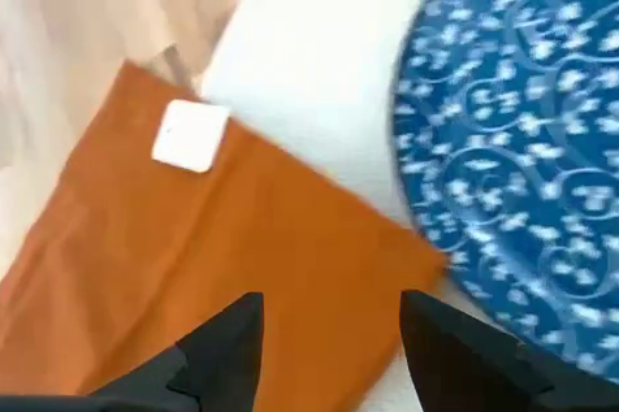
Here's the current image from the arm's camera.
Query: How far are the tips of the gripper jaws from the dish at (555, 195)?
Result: Roughly 10.8 cm.
